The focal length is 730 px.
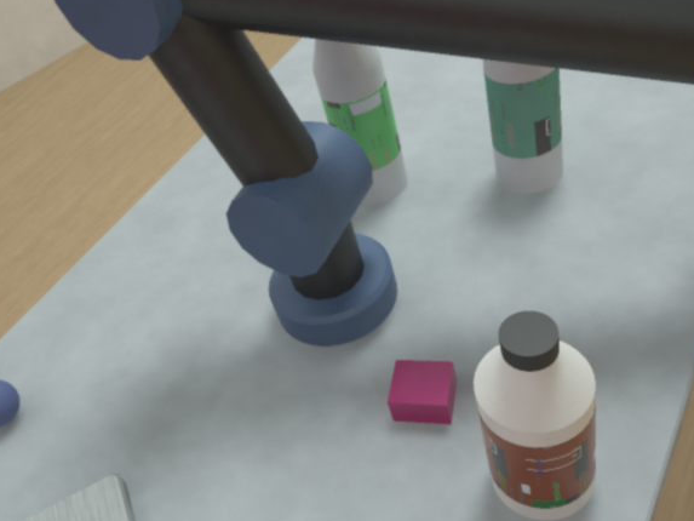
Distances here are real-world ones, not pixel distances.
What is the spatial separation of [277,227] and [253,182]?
0.04 metres

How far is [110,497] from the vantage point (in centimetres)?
51.9

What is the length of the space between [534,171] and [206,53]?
1.049 ft

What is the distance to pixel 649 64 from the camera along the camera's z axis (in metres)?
0.43

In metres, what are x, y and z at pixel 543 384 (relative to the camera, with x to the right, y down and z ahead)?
(0.101, 0.064, 0.380)

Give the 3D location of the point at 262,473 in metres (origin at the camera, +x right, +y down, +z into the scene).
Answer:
(-0.060, 0.150, 0.520)

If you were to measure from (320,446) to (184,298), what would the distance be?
217 mm

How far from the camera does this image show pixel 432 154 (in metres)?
0.74

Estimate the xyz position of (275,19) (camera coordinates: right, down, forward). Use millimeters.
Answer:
(-42, -142, 433)

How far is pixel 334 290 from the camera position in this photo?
571mm

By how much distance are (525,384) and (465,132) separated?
417 millimetres

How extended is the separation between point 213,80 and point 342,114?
0.19 meters

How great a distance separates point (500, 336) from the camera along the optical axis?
381 millimetres

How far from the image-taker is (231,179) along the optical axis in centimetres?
78.7

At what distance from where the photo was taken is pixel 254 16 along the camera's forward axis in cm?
43.3

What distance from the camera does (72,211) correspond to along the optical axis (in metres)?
2.26

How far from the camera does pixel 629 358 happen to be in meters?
0.52

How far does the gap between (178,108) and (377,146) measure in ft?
6.75
